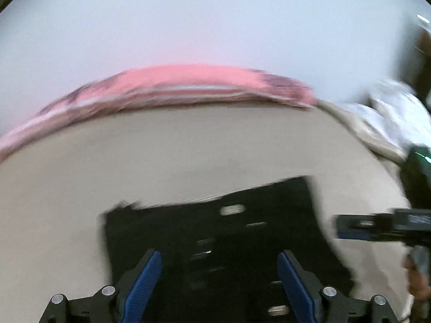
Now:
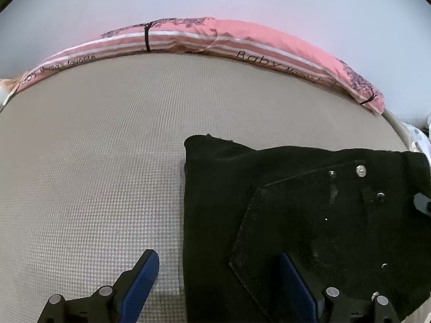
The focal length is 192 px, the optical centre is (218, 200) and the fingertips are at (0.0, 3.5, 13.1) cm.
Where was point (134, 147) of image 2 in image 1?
[72, 222]
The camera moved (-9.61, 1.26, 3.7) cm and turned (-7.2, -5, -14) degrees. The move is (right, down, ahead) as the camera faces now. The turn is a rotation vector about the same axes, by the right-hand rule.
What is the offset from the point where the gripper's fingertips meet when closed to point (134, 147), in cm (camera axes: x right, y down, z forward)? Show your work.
In image 1: (72, 222)
Lens distortion: too large to triangulate
Depth by eye ~ 18.6 cm
Right of the camera ~ -8.9 cm
Down from the camera ~ -5.7 cm
From the fingertips = (right, down, depth) - fingertips = (-8.9, -5.7, 18.6) - (0.0, 3.5, 13.1) = (-8.9, -9.2, 5.5) cm
Is that point where the fingertips would close? no
